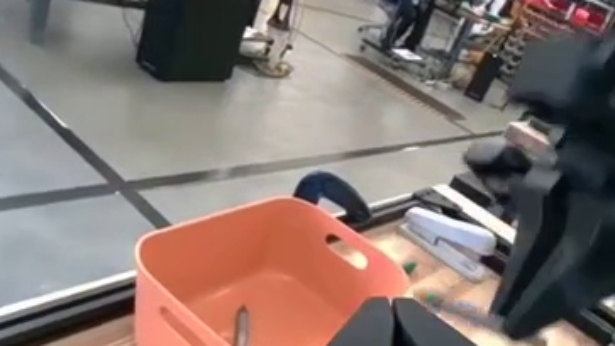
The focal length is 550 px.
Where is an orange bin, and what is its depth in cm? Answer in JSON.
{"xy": [249, 258], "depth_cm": 49.6}
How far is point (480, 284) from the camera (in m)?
0.685
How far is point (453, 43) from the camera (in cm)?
534.3
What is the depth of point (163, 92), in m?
3.201
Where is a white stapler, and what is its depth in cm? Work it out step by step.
Location: (453, 239)
Edges: (411, 210), (480, 256)
Size in pixels = sqrt((480 - 411)^2 + (256 - 210)^2) = 83 px
Real size ≈ 10.5 cm
Distance from the camera = focal length * real size / size in pixels = 550 * 10.5 / 83 = 69.6 cm
